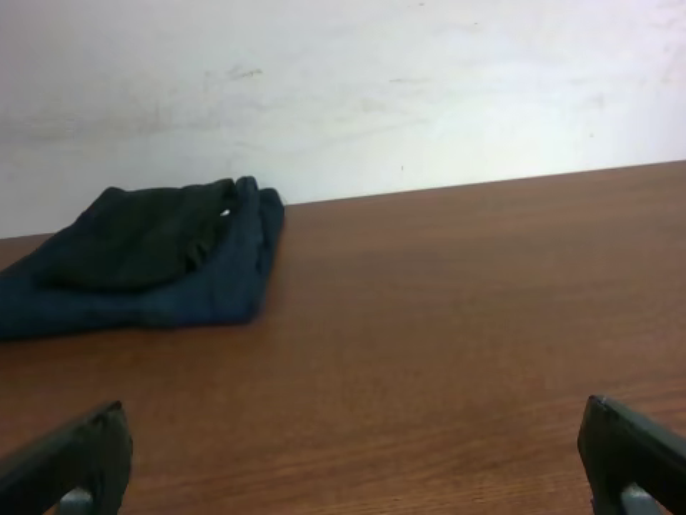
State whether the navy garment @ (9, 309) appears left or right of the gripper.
left
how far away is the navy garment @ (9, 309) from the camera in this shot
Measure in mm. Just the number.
392
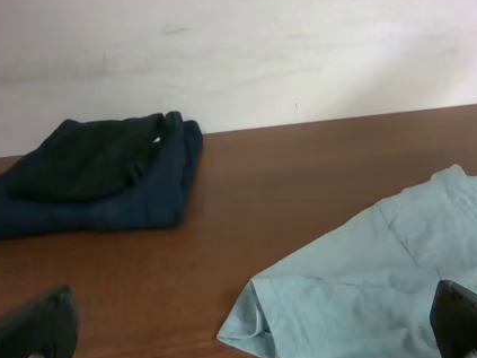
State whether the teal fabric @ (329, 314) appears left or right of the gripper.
right
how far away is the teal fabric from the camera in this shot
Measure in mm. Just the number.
293
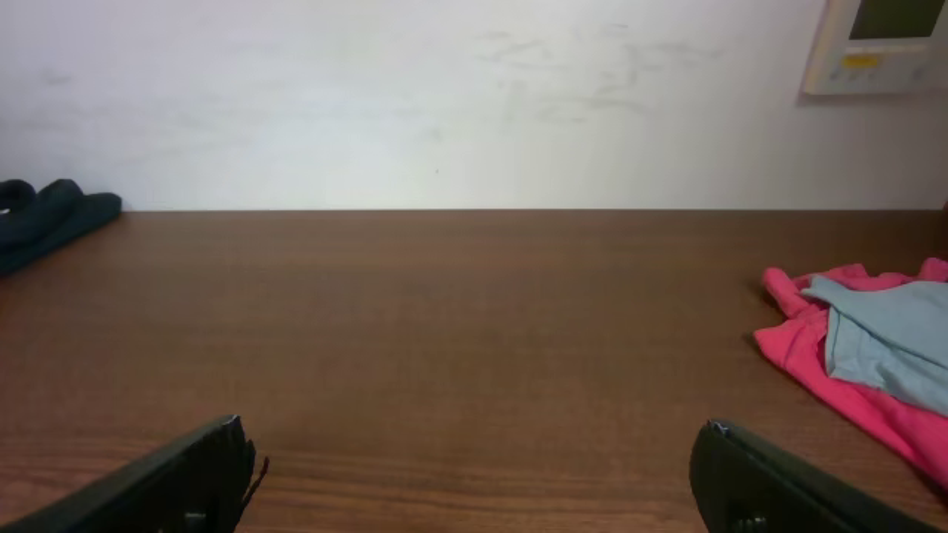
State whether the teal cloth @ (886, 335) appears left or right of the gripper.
right
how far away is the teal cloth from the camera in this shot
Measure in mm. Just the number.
348
